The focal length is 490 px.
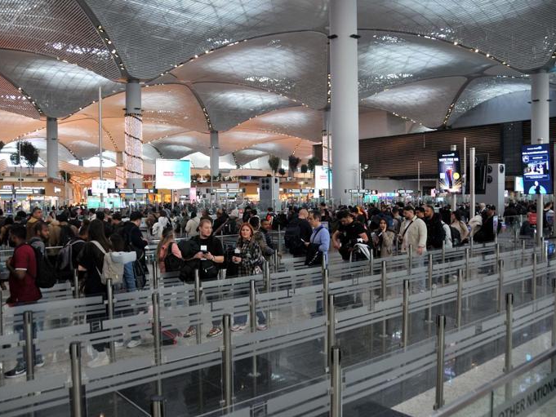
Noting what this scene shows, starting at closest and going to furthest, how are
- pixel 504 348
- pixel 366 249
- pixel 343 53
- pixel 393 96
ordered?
1. pixel 504 348
2. pixel 366 249
3. pixel 343 53
4. pixel 393 96

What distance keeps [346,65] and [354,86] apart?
933 mm

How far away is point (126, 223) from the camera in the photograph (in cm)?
773

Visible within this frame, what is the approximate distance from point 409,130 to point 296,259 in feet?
155

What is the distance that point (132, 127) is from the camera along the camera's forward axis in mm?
29697

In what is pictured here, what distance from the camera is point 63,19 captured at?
23.0 metres

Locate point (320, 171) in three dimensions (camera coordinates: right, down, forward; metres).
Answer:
(2.33, -2.02, 26.65)

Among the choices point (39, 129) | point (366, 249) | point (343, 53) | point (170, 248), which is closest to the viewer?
point (170, 248)

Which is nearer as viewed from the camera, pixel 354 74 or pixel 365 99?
pixel 354 74

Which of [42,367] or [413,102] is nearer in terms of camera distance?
[42,367]

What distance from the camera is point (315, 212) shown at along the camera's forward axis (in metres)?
7.36

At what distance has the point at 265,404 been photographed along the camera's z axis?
2.16m

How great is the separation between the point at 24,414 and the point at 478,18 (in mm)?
28162

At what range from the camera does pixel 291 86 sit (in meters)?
37.7

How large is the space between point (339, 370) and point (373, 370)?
1.30 feet

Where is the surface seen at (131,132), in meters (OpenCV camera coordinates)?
(-8.98, -4.67, 29.81)

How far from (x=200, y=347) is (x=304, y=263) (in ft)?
13.6

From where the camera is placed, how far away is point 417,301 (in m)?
5.12

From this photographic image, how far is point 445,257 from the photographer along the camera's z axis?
355 inches

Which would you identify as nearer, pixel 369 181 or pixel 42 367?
pixel 42 367

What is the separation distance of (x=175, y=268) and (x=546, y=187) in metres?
10.0

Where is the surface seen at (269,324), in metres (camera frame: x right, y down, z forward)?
(-0.10, 1.40, 5.87)

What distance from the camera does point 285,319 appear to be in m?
6.47
